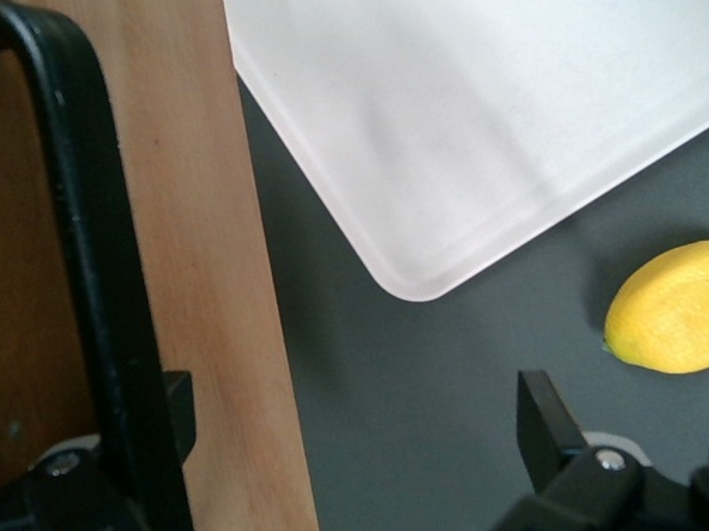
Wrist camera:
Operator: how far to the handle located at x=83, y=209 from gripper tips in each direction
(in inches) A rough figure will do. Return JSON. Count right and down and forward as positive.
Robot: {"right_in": -2, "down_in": -2, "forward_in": -2}
